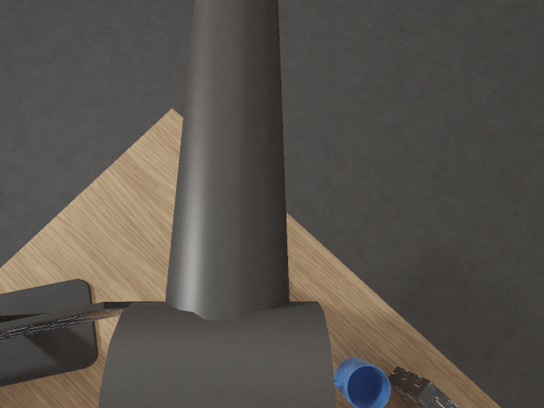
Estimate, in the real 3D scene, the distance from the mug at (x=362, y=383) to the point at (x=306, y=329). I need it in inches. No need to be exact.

29 inches.

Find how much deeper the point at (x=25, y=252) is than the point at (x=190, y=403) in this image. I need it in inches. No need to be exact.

28 inches.

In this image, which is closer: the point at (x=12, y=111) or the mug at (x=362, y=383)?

The mug at (x=362, y=383).

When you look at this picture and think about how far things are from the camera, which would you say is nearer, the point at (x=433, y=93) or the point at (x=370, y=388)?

The point at (x=370, y=388).

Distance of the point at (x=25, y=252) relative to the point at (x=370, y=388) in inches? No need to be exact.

29 inches.

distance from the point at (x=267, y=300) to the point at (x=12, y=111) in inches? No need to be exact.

81 inches.

